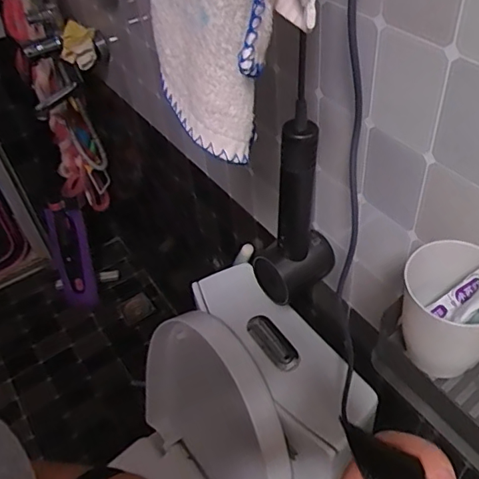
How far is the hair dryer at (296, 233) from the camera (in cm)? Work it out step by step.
Edge pixels: (315, 123), (276, 304)
Physical span ≈ 22.3 cm
Span in pixels = sqrt((315 - 276)^2 + (304 - 123)^2) = 185 px
Focal length ≈ 490 px
Depth = focal length * physical span / span in pixels = 490 * 22.3 / 185 = 59.1 cm
